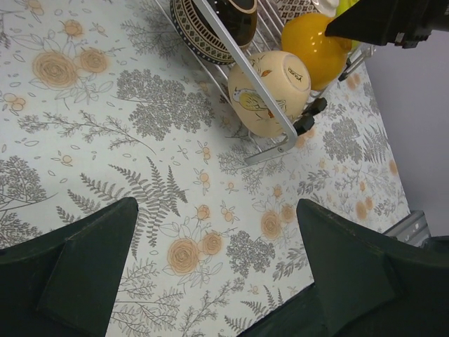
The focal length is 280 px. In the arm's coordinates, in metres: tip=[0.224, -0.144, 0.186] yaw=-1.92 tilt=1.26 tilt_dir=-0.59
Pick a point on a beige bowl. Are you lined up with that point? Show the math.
Beige bowl: at (283, 71)
Spot straight below the gripper: (119, 228)
Offset right in the image ≈ 0.129 m
Offset up in the image ≈ 0.172 m
Image right, in the arm's axes = (cos(yaw), sin(yaw)) = (cos(-1.92), sin(-1.92)) = (-0.342, -0.940)
Image up, in the arm's axes = (-sin(yaw), cos(yaw)) = (0.940, -0.342)
Move = offset right × image right + offset up × image up = 0.129 × (-0.342, -0.940) + 0.172 × (0.940, -0.342) = (0.118, -0.180) m
Target = tip + move = (0.224, -0.144) + (0.118, -0.180) = (0.342, -0.324) m
Distance to move = √(0.118² + (-0.180)²) = 0.215 m
Lined up (within 0.02 m)? 0.215 ≥ 0.02, so no
